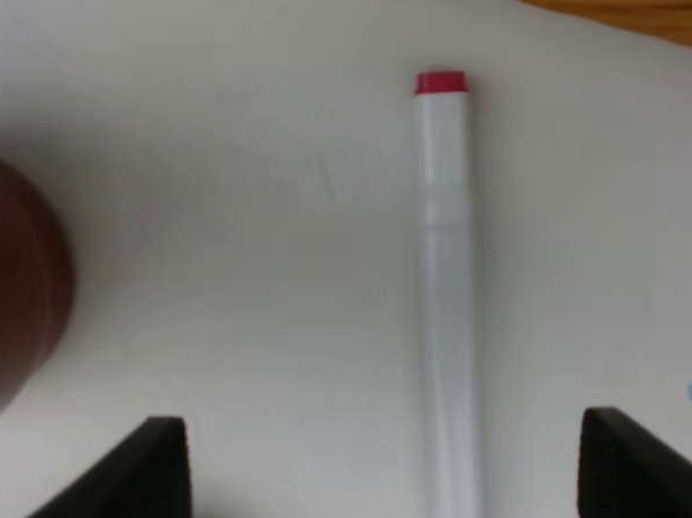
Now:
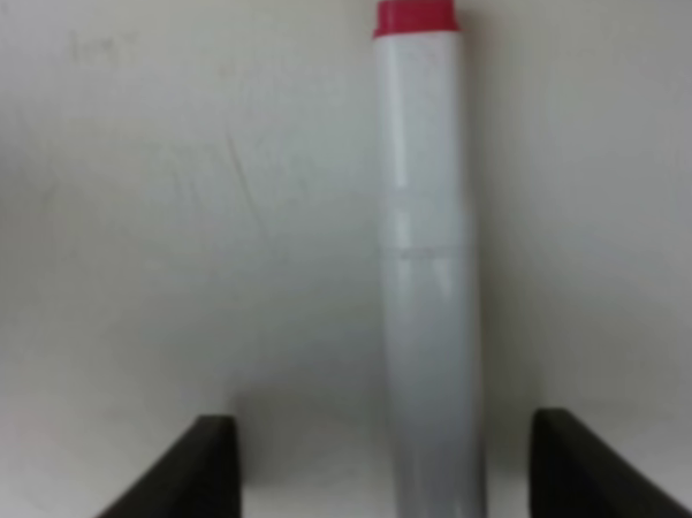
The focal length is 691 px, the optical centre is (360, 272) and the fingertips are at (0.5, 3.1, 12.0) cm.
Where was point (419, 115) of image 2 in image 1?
[442, 141]
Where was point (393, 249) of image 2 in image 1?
[424, 224]
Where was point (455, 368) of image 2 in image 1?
[463, 303]
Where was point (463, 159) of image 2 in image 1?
[469, 168]
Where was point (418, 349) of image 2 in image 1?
[440, 290]
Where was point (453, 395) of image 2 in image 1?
[461, 321]
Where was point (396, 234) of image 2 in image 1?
[426, 214]
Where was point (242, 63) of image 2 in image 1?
[324, 108]
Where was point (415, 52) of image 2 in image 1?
[440, 104]
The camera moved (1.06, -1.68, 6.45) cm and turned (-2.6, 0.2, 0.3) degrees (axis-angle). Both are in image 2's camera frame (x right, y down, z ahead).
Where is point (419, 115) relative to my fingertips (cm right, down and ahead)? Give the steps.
In image 1: (442, 141)
Lens distortion: small
With the camera's turn undone = (442, 141) rotated by (2.6, -0.2, -0.3) degrees = (440, 108)
Disparity in x = 440 - 419 = 21 px
Pixels from centre = 440 - 360 = 80 px
Depth = (focal length * move right - pixels from centre * move ahead) / disparity = (691 * 1.06 - 80 * 6.45) / 21 = (732.46 - 516) / 21 = 216.46 / 21 = 10.3 cm
Right of the camera = (x - centre x) * depth / focal length = (419 - 360) * 10.3 / 691 = 0.9 cm
Down from the camera = (y - centre y) * depth / focal length = (115 - 272) * 10.3 / 691 = -2.3 cm
Offset = (right, down, depth) - fingertips = (0.9, -2.3, 10.3) - (0.5, 3.1, 12.0) = (0.4, -5.4, -1.7) cm
Between the fingers? no
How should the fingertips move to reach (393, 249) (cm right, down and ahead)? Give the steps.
In image 1: (424, 224)
Lens distortion: small
With the camera's turn undone = (424, 224) rotated by (2.6, -0.2, -0.3) degrees = (421, 192)
Disparity in y = 192 - 249 = -57 px
Pixels from centre = 192 - 272 = -80 px
Depth = (focal length * move down - pixels from centre * move ahead) / disparity = (691 * (-1.68) - (-80) * 6.45) / (-57) = (-1160.88 - (-516)) / (-57) = -644.88 / (-57) = 11.3 cm
Right of the camera = (x - centre x) * depth / focal length = (393 - 360) * 11.3 / 691 = 0.5 cm
Down from the camera = (y - centre y) * depth / focal length = (249 - 272) * 11.3 / 691 = -0.4 cm
Offset = (right, down, depth) - fingertips = (0.5, -0.4, 11.3) - (0.5, 3.1, 12.0) = (0.0, -3.5, -0.7) cm
Between the fingers? no
